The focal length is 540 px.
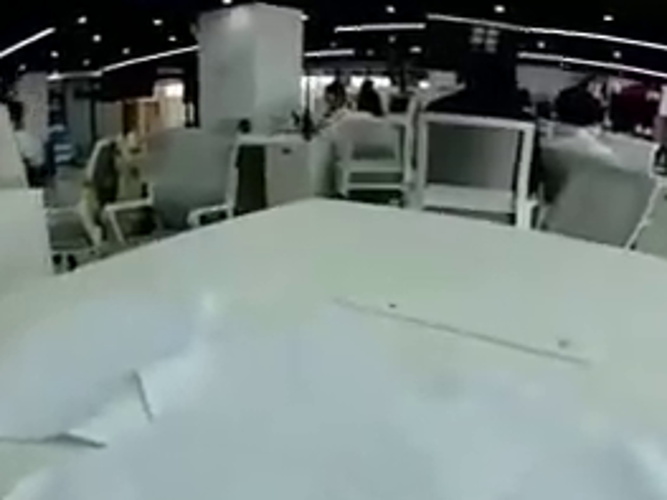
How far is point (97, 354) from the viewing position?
49.4 cm

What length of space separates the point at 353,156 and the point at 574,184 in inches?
102.87

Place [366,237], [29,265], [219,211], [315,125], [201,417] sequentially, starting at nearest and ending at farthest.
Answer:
[201,417], [366,237], [29,265], [219,211], [315,125]

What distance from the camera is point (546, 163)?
79.42 inches

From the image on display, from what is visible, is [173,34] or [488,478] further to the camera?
[173,34]

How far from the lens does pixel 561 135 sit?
2.254 m

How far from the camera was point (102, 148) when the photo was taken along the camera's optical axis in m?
2.535

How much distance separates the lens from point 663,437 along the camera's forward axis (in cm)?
34.3

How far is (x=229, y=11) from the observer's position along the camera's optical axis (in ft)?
21.378

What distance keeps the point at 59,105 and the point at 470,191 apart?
16.877ft

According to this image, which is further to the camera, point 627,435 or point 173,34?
point 173,34

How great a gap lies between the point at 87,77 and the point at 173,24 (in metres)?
1.231

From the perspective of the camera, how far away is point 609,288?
701mm

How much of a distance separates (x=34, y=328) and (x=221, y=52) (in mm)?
6751

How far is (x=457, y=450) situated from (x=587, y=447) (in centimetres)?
9.9

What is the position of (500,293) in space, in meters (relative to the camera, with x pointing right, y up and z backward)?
(0.214, -0.051, -0.663)

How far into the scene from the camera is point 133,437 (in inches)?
14.02

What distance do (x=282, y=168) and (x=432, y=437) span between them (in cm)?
357.9

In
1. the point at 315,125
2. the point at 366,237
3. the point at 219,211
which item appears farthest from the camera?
the point at 315,125

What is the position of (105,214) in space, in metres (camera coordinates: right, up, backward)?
(-1.118, 0.218, -2.478)

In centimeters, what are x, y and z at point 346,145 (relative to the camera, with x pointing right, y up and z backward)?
(8.6, 76.7, -386.7)

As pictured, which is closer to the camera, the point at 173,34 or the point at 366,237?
the point at 366,237

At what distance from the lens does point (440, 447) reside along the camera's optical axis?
1.126 feet
